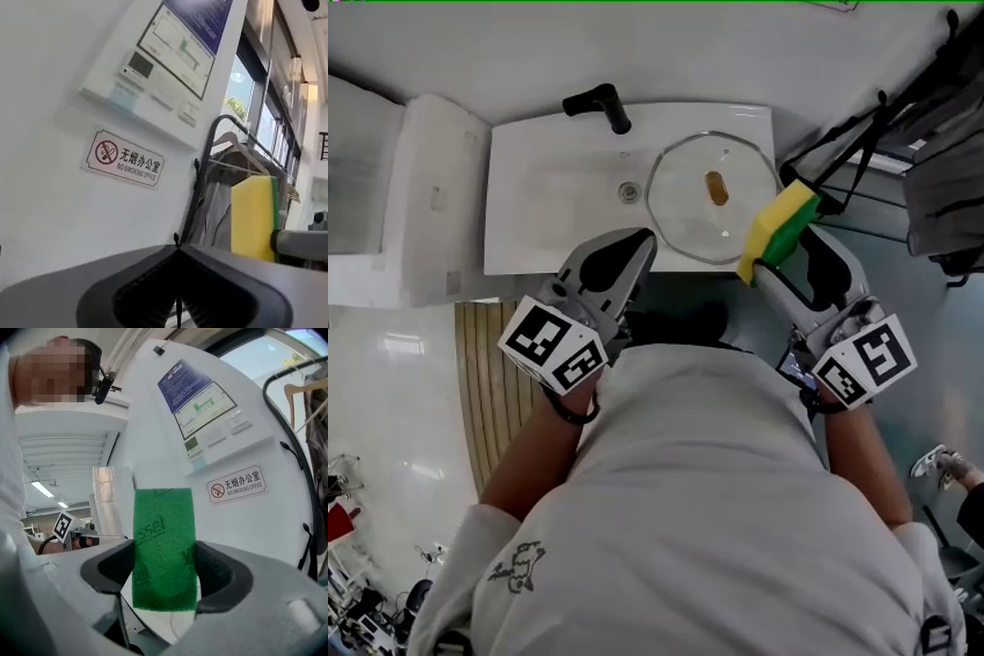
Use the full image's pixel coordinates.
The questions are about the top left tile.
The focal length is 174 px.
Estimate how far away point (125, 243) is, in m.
0.523
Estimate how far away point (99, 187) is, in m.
0.460
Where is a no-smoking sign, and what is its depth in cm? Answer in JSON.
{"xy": [123, 158], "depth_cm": 50.3}
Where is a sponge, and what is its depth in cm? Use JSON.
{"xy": [255, 215], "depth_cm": 17.6}
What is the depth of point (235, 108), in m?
1.553
